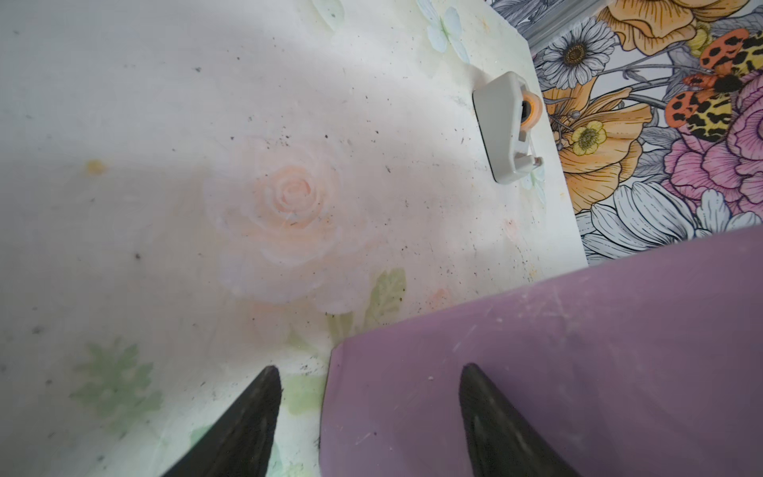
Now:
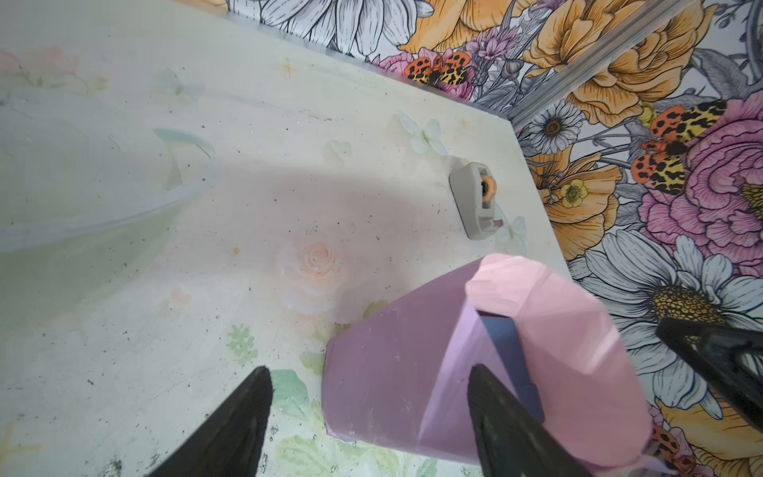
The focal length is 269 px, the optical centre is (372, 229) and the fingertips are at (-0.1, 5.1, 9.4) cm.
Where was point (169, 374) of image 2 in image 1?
out of view
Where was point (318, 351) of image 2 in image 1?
[296, 370]
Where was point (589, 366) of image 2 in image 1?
out of view
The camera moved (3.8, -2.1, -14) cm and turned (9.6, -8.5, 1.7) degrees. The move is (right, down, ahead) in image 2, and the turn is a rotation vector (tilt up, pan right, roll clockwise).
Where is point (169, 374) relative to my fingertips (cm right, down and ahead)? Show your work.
Same point in image 1: out of view, so can't triangulate
Depth by eye ≈ 21.6 cm
Right of the camera ≈ -16.3 cm
Down from the camera ≈ 11.0 cm
From the fingertips = (right, down, depth) - fingertips = (-16.3, 11.0, 21.6) - (-0.1, 5.1, 9.4) = (-16.2, 5.9, 12.2) cm
Between the fingers? no
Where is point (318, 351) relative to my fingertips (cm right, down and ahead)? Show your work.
Same point in image 1: (296, 370)
Lens distortion: small
With the camera's turn undone = (296, 370) rotated by (-9.6, 8.5, -1.7) degrees = (337, 430)
Parallax in y = 430 - 351 = 79 px
Pixels from centre = 430 - 229 = 201 px
Depth = (focal length · move down - pixels from centre · move ahead) / parallax = (269 · (-2.1) - 201 · (-14)) / 79 = (-564.9 - (-2814)) / 79 = 2249.1 / 79 = 28.5 cm
Right of the camera ≈ -5.7 cm
Down from the camera ≈ 12.1 cm
From the fingertips = (right, down, depth) - fingertips = (-5.7, 12.1, 28.5) - (-0.1, 5.1, 9.4) = (-5.6, 7.0, 19.1) cm
Between the fingers? no
